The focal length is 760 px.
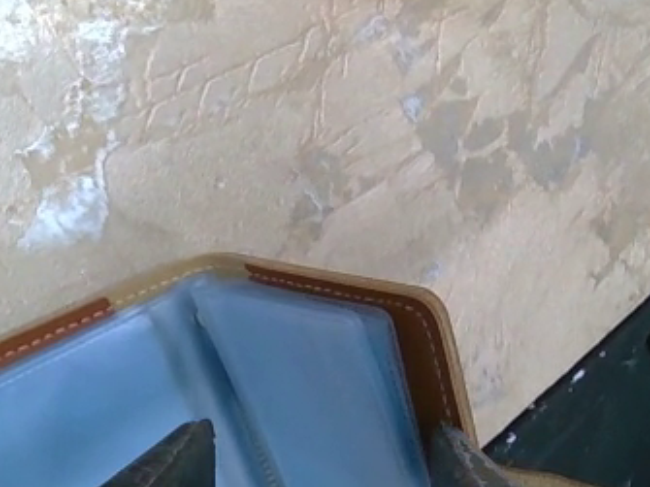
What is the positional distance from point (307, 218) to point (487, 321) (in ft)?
0.277

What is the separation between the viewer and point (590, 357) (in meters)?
0.300

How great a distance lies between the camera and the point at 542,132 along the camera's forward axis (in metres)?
0.276

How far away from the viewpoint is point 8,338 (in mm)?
176

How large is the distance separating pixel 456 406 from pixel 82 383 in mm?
90

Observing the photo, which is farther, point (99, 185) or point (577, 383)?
point (577, 383)

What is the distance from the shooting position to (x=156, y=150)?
19.6 centimetres

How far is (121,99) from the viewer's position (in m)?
0.191

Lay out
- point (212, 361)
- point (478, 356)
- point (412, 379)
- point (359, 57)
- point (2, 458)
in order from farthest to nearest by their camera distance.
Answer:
point (478, 356) → point (359, 57) → point (212, 361) → point (2, 458) → point (412, 379)

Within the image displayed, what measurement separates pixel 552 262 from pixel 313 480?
14.3 centimetres

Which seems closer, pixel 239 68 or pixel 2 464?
pixel 2 464

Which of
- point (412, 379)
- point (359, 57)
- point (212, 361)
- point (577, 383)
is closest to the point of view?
point (412, 379)

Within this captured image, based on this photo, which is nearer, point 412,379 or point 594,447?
point 412,379

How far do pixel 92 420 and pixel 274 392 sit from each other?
1.72 inches

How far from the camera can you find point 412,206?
24.3 centimetres

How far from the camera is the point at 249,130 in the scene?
21.0 cm

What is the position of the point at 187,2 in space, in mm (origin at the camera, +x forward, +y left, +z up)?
(199, 35, 60)

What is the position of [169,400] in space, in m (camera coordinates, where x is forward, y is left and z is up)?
(0.191, 0.039, -0.040)

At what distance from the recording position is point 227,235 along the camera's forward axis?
208 millimetres

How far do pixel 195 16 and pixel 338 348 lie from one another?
9.8cm

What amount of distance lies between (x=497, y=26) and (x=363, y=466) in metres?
0.163

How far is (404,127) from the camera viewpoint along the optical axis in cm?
24.0

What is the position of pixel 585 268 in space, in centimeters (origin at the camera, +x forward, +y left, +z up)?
(29.5, -10.3, -1.0)
